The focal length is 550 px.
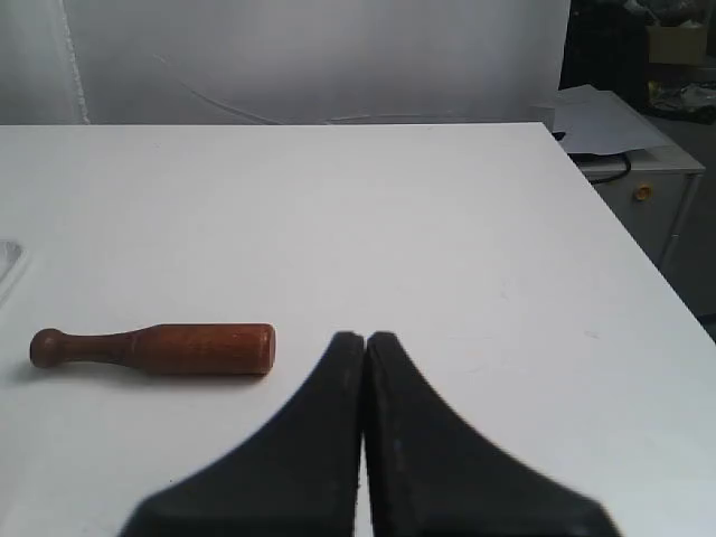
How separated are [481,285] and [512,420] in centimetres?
12.7

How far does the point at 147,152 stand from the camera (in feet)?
2.050

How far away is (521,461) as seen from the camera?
0.305 metres

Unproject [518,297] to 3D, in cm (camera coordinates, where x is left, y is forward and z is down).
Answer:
(-12.3, 42.1, 3.8)

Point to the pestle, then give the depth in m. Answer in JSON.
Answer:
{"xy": [154, 350], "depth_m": 0.336}

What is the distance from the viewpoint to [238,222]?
0.506 metres

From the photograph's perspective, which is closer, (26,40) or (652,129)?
(26,40)

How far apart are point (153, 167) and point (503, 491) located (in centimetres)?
59.6

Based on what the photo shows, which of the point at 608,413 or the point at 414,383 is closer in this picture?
the point at 414,383

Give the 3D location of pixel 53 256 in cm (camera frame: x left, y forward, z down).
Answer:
(25.0, 45.8, 0.8)

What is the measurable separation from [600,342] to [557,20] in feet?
1.689

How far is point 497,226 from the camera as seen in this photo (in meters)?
0.505

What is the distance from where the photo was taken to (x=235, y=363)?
1.117 ft

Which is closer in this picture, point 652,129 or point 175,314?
point 175,314

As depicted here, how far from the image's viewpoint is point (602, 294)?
42.5 centimetres

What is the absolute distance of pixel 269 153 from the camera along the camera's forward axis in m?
0.628

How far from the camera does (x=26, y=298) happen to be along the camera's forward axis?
0.414 meters

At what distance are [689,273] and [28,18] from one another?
1507 millimetres
